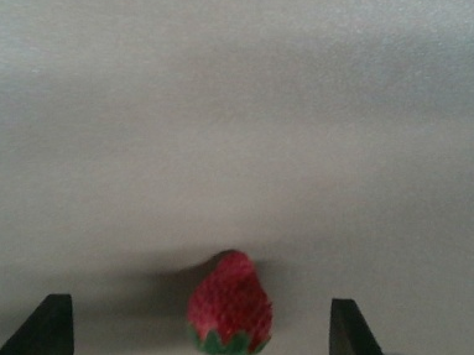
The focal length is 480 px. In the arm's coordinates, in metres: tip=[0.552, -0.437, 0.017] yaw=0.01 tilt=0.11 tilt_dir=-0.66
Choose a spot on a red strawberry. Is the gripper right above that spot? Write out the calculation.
Red strawberry: at (229, 312)
Where the gripper would land: (201, 328)
Gap right in the picture: about 0.009 m
Gap up in the picture: about 0.008 m
Picture right, in the arm's axes = (cos(yaw), sin(yaw)) = (cos(0.01), sin(0.01)) = (1.000, 0.010)
Picture up, in the arm's axes = (-sin(yaw), cos(yaw)) = (-0.010, 1.000)
Move = gap right * picture right + gap up * picture up = 0.009 * (1.000, 0.010) + 0.008 * (-0.010, 1.000) = (0.009, 0.008) m
Goal = tip + move = (0.552, -0.437) + (0.009, 0.008) = (0.561, -0.429) m
Distance to move = sqrt(0.009^2 + 0.008^2) = 0.012 m
Lined up (within 0.02 m)? 0.012 < 0.02, so yes
